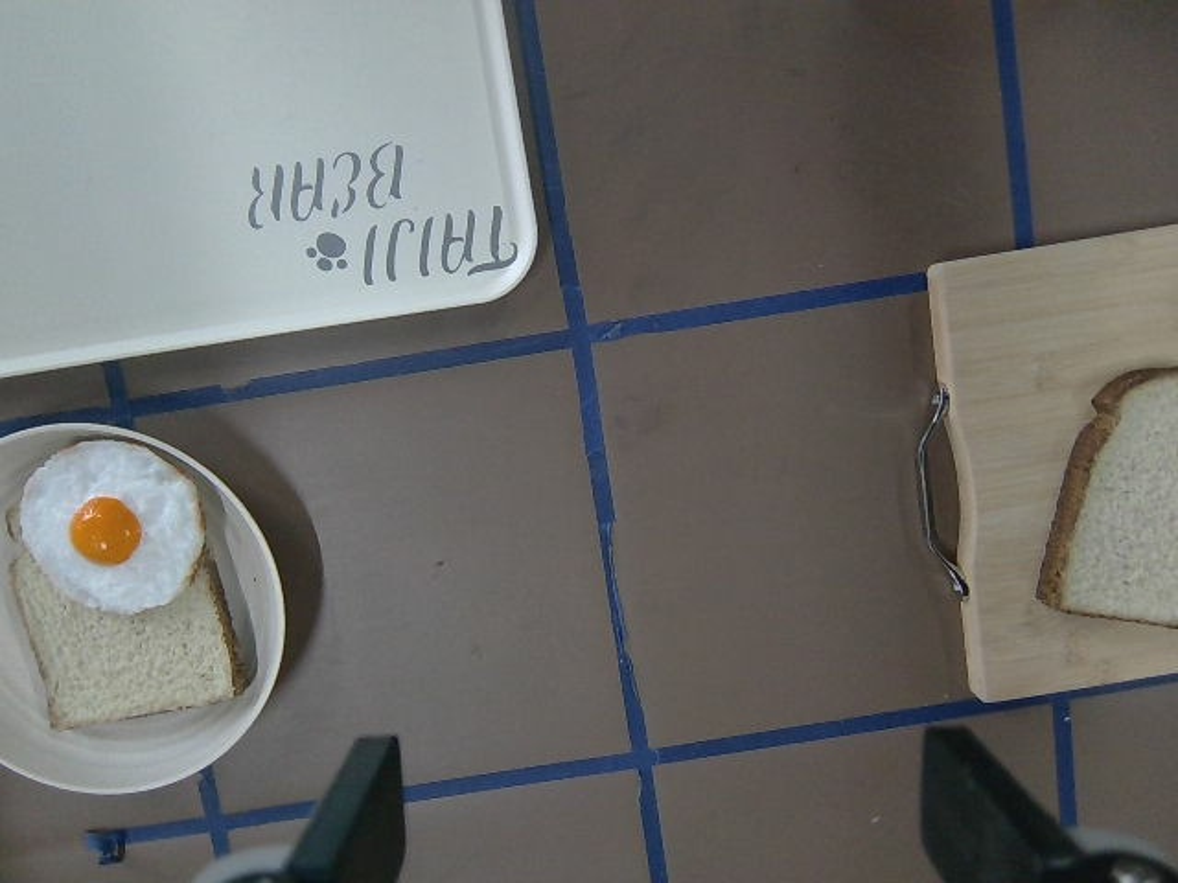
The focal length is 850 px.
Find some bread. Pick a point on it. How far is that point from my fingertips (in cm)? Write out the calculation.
Where the fingertips would meet: pixel (657, 755), depth ≈ 16.0 cm
Bread: pixel (1110, 560), depth ≈ 44.1 cm
Forward = object depth - fingertip depth = 44.1 - 16.0 = 28.1 cm
Right of the fingertips ≈ 25.5 cm
Down from the fingertips ≈ 0.5 cm
Straight-line distance = √(forward² + right² + down²) = √(28.1² + 25.5² + 0.5²) = 37.9 cm
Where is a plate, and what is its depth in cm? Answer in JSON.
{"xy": [150, 753], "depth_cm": 45.8}
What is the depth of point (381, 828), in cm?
13.2
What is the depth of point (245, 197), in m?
0.431
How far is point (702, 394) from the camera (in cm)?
44.9
